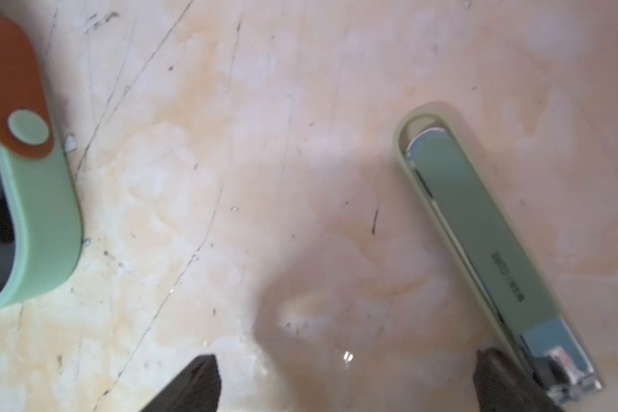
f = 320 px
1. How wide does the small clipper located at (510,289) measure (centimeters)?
About 1.8 cm across.
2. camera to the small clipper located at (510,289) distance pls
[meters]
Depth: 0.094 m.
